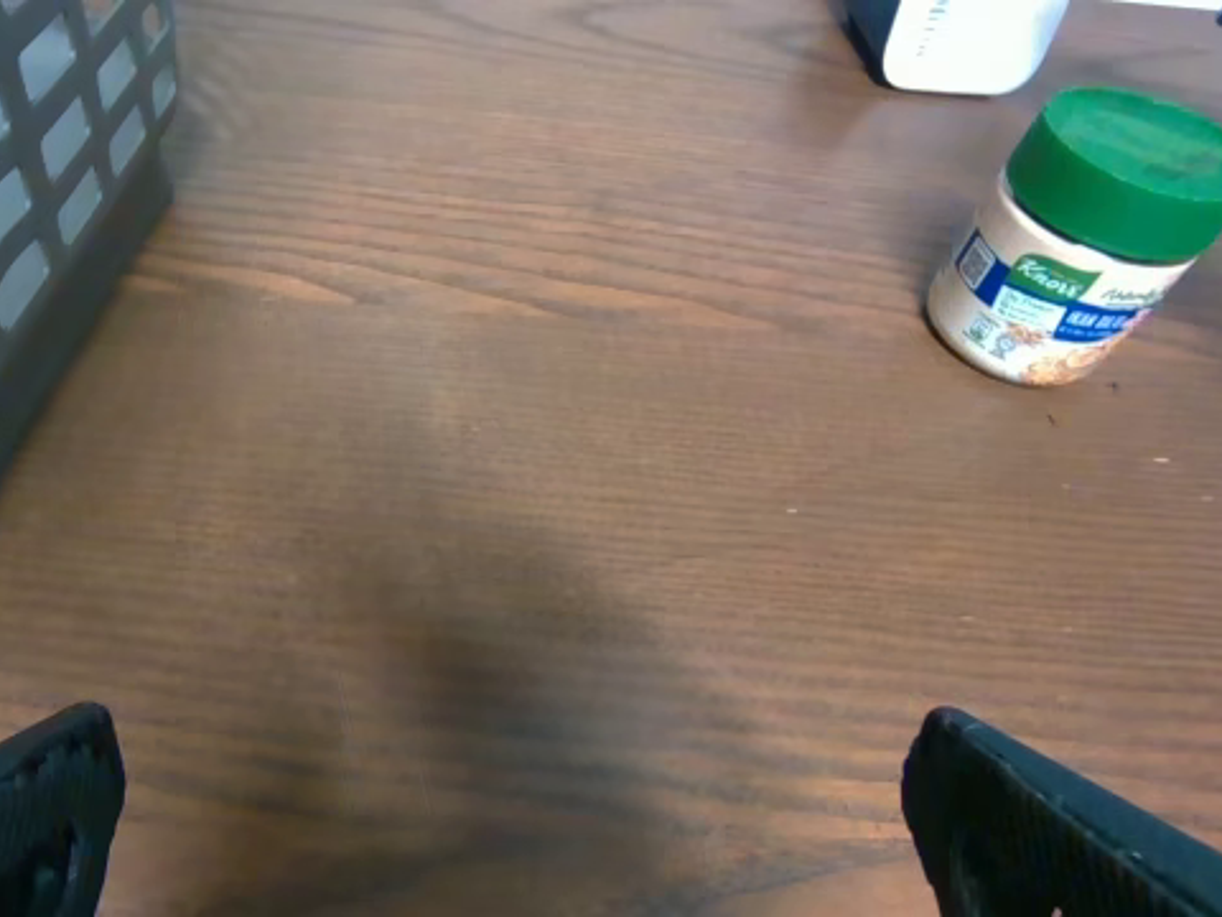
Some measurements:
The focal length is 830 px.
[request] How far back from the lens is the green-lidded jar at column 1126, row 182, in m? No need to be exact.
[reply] 0.24m
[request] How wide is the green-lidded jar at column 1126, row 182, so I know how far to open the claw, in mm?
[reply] 64mm
